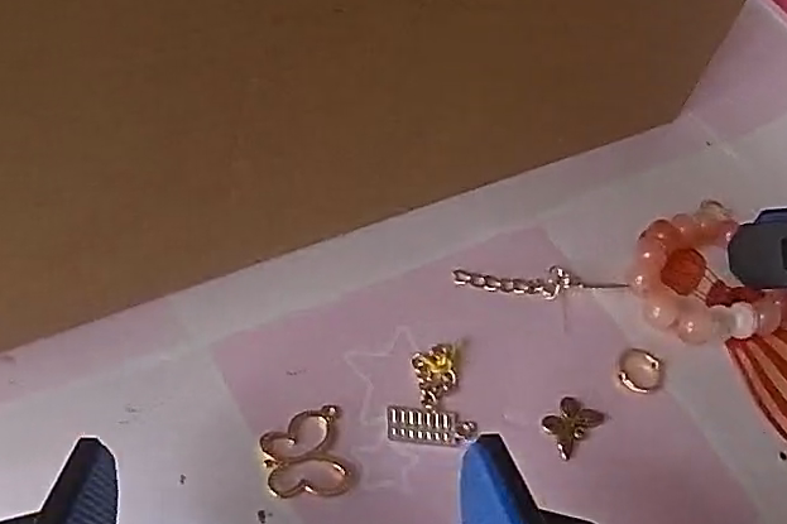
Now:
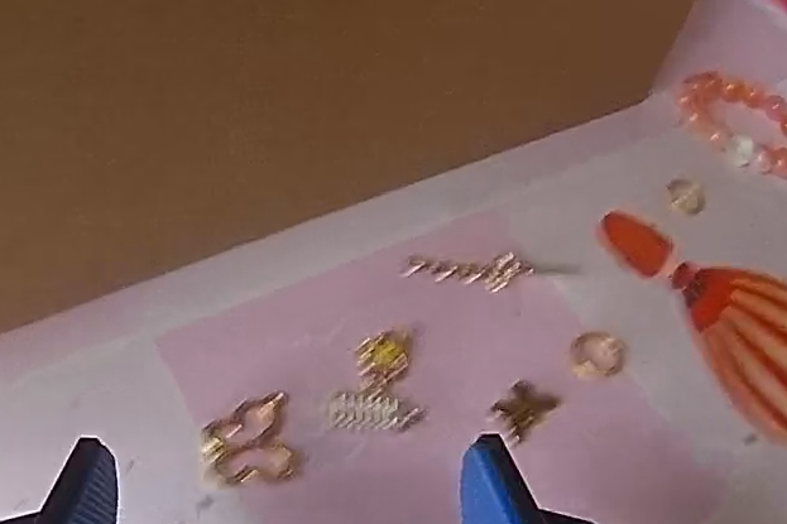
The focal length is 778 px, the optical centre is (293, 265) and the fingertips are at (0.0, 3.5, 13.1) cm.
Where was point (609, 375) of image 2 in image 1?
[652, 391]
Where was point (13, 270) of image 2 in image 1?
[68, 272]
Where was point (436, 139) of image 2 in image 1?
[488, 151]
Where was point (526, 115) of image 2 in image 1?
[569, 129]
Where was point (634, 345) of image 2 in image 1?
[674, 362]
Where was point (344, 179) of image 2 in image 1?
[394, 188]
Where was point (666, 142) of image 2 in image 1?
[700, 160]
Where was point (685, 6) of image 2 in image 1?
[723, 28]
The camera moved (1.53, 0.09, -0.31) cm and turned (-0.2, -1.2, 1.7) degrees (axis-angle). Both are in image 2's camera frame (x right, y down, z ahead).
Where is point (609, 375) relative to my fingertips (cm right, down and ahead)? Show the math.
Match in image 1: (652, 391)
Lens distortion: too large to triangulate
Depth by eye ≈ 17.0 cm
Right of the camera ≈ 7.4 cm
Down from the camera ≈ 2.6 cm
From the fingertips = (right, down, depth) − fingertips = (7.4, 2.6, 17.0) − (0.0, 3.5, 13.1) = (7.4, -0.9, 3.9) cm
Would closing now pinch that exact spot? no
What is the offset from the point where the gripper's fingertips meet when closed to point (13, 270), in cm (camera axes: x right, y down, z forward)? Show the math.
Match in image 1: (68, 272)
Lens distortion: too large to triangulate
Depth by eye ≈ 14.3 cm
Right of the camera ≈ -5.4 cm
Down from the camera ≈ 0.1 cm
From the fingertips = (right, down, depth) − fingertips = (-5.4, 0.1, 14.3) − (0.0, 3.5, 13.1) = (-5.4, -3.4, 1.2) cm
Would closing now pinch that exact spot? no
